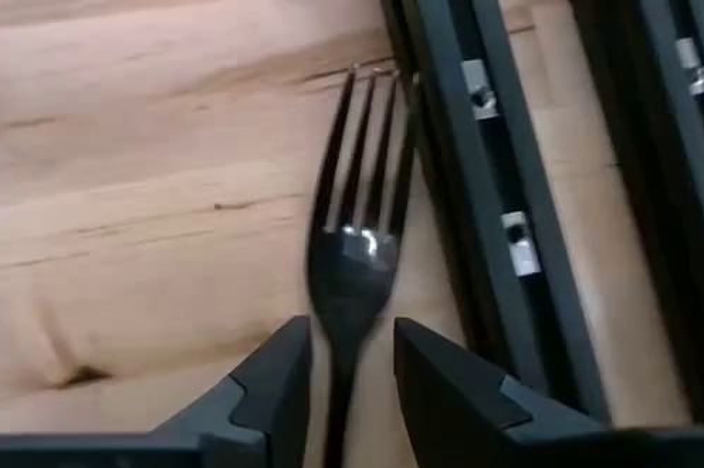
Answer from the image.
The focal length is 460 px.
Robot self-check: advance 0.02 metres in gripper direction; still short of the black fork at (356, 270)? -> no
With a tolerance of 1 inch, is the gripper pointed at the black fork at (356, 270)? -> yes
